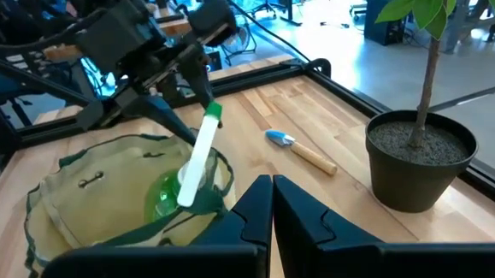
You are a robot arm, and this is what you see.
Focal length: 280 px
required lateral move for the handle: Right
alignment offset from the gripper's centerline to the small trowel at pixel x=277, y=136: Right: 4.0 cm, down: 11.8 cm
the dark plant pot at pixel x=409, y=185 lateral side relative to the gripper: Right
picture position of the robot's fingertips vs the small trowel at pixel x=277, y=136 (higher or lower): Lower
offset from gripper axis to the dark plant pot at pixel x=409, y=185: Right: 17.7 cm, down: 10.6 cm
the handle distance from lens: 45.2 cm
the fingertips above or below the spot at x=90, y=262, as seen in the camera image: Above
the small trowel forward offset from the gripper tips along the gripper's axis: 39.8 cm
